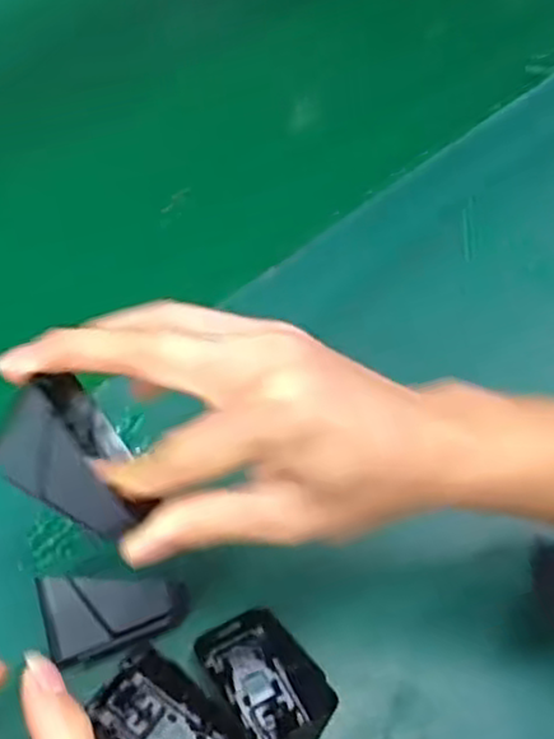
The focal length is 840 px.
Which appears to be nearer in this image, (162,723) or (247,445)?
(247,445)

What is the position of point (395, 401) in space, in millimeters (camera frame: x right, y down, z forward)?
(42, 12, 304)

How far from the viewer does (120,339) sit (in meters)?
0.295

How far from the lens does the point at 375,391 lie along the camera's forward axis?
11.76 inches

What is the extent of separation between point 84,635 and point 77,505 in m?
0.108

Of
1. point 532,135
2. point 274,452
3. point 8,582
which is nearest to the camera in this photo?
point 274,452

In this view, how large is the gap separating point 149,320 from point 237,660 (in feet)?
0.633

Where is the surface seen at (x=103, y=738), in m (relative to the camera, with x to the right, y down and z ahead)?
(-0.081, 0.172, 0.377)

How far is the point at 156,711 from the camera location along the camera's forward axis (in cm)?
38.0

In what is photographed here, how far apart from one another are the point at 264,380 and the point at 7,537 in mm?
216

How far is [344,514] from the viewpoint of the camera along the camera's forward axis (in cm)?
29.3

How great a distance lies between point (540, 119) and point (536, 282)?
152 mm

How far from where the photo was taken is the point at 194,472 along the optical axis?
287mm

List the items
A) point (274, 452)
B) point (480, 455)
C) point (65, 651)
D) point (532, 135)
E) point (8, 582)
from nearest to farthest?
point (274, 452)
point (480, 455)
point (65, 651)
point (8, 582)
point (532, 135)

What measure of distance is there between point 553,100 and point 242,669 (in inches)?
19.00

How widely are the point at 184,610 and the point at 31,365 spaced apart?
6.23 inches

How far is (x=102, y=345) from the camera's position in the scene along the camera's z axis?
294 millimetres

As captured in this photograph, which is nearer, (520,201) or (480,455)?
(480,455)

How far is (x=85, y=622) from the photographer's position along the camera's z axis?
14.77 inches

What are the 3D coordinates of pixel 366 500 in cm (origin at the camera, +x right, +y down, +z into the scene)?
(3.1, 4.6, 29.1)

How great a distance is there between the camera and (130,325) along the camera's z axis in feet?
0.998

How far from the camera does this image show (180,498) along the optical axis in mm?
302

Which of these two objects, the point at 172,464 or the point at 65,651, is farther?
the point at 65,651
